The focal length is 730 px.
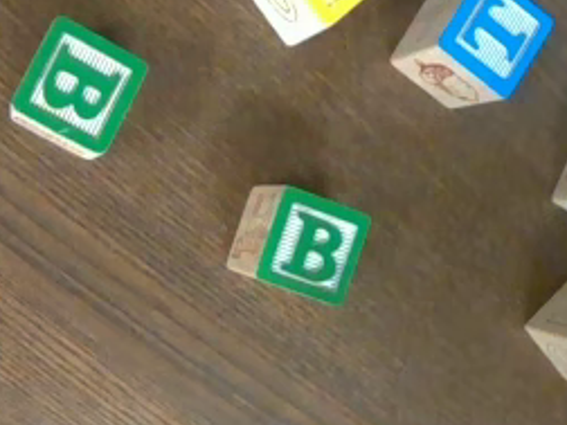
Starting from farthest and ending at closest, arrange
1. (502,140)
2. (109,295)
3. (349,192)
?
(502,140), (349,192), (109,295)

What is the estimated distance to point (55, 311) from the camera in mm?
228

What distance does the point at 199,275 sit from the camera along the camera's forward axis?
0.244 meters

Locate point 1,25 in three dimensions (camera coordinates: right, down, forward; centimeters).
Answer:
(-8.9, -5.9, 22.0)

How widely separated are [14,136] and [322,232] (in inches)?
3.97

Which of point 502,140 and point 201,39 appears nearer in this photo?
point 201,39

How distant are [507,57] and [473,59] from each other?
1.2 cm

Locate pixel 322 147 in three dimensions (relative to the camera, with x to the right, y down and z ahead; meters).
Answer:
(0.012, -0.022, 0.260)

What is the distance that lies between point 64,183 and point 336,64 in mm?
102

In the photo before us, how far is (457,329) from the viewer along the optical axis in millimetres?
279

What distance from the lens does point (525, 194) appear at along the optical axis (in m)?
0.288

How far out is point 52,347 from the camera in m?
0.227

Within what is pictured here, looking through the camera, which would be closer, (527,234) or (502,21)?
(502,21)

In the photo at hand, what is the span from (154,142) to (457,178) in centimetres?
11.1

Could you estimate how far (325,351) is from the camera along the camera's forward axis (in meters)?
0.261

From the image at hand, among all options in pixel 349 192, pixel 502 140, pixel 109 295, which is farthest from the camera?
pixel 502 140

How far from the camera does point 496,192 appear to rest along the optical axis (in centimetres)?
28.4

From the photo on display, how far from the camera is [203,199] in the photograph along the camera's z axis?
245mm

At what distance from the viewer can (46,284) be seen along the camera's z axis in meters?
0.226

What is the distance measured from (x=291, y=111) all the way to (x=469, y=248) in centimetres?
8.3

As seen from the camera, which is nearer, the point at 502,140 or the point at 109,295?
the point at 109,295

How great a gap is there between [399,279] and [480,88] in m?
0.070

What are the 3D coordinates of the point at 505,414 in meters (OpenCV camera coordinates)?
(0.080, 0.075, 0.287)
